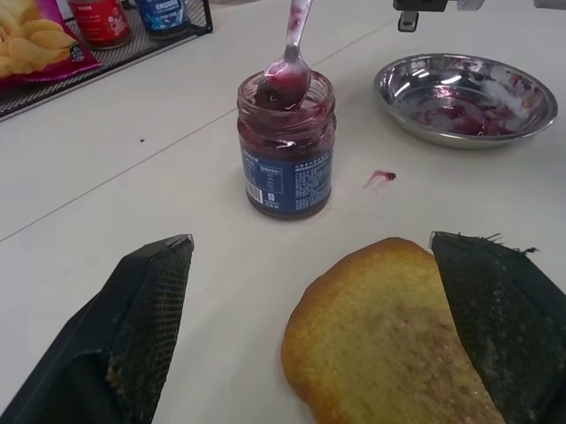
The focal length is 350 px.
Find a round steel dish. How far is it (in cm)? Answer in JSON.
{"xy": [466, 97], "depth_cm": 31.7}
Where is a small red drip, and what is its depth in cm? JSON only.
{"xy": [382, 174], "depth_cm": 25.7}
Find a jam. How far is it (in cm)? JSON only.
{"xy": [286, 88], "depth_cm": 18.1}
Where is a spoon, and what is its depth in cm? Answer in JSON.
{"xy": [289, 66], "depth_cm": 18.1}
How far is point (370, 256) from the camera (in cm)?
18.6
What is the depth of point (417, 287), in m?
0.172
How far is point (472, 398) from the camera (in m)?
0.137
